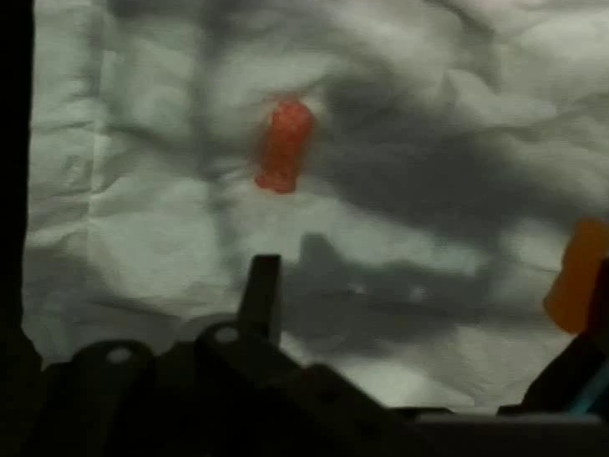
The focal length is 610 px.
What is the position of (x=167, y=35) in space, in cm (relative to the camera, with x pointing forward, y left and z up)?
(16.1, 3.6, 5.1)

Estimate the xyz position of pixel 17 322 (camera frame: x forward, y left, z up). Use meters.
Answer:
(0.235, 0.109, -0.035)

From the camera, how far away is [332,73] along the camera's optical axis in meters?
0.167

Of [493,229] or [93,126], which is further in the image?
[493,229]

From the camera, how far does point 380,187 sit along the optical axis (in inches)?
7.57

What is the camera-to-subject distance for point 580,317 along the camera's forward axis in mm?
170

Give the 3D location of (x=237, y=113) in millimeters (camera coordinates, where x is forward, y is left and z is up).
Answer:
(175, 19, 33)

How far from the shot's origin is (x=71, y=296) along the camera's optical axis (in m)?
0.220

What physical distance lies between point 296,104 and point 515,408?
170 millimetres

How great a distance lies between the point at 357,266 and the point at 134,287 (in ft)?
0.259

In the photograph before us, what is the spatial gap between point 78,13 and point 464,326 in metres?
0.167

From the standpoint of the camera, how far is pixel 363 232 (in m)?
0.204

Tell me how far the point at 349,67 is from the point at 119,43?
62 mm

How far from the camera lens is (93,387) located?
10.1cm

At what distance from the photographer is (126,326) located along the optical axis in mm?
229

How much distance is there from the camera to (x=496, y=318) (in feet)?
0.749

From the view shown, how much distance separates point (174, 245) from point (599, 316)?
0.131 meters

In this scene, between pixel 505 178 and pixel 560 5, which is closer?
pixel 560 5

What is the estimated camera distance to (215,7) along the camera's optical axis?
0.514ft

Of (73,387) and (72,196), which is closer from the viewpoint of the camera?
(73,387)

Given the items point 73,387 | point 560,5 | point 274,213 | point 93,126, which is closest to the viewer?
point 73,387

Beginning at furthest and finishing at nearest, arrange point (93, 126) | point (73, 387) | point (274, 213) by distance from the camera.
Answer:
point (274, 213), point (93, 126), point (73, 387)

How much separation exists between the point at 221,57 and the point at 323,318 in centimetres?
10.7
